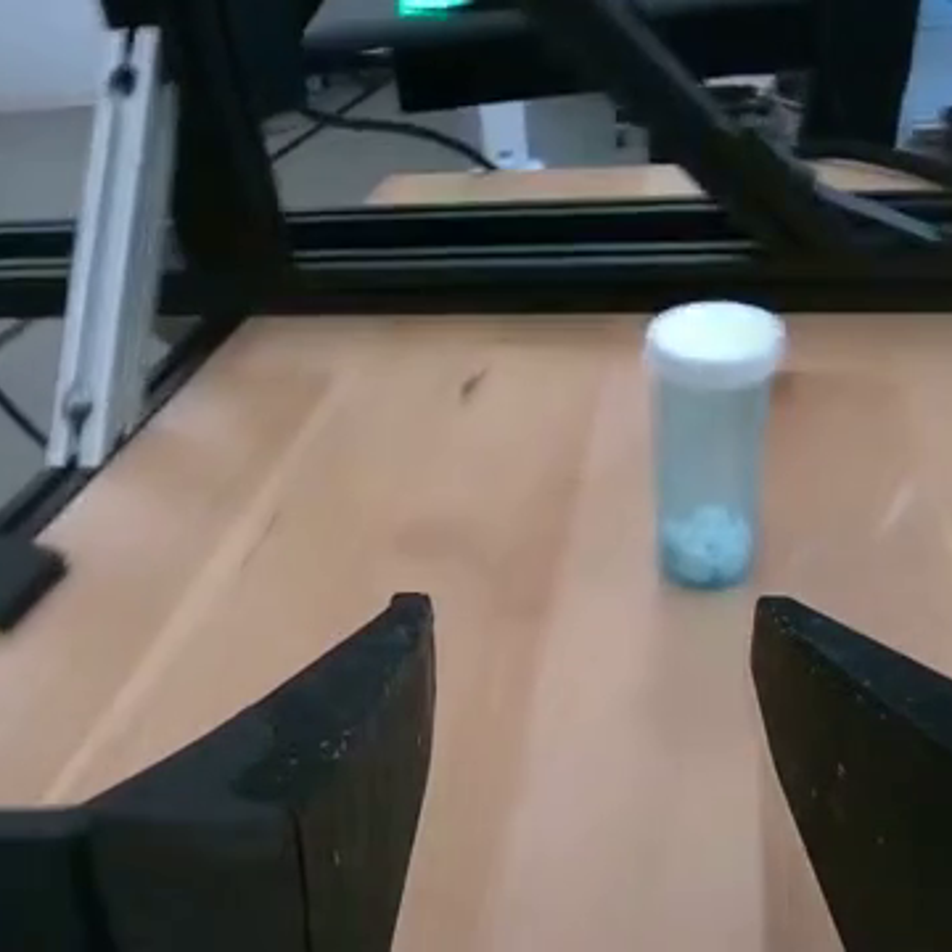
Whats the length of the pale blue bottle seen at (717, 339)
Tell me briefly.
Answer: Around 64 mm, longest side.
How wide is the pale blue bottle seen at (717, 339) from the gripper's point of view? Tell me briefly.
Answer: Maybe 22 mm.
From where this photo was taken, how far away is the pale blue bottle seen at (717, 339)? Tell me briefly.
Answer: Roughly 168 mm from the viewpoint.
